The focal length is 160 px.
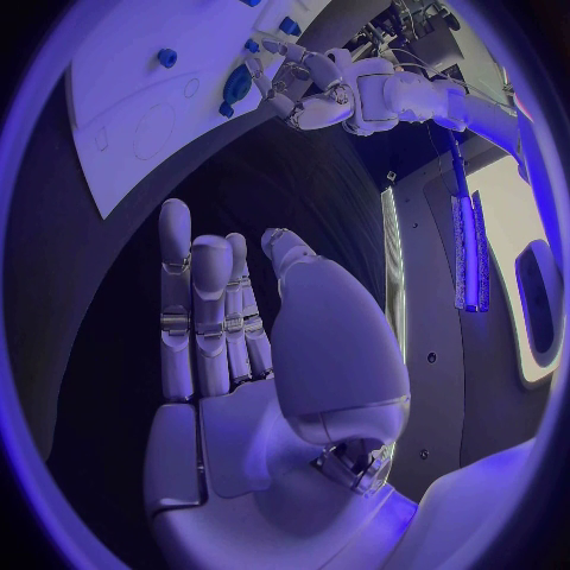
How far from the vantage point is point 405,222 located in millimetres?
1926

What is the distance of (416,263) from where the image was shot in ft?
5.176

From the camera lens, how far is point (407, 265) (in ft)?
5.530

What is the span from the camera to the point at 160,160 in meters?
0.166

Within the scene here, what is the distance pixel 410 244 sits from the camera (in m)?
1.745

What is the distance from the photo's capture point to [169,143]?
158 millimetres

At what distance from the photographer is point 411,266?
1625 mm

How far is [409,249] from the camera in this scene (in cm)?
173.7

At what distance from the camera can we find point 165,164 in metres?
0.202
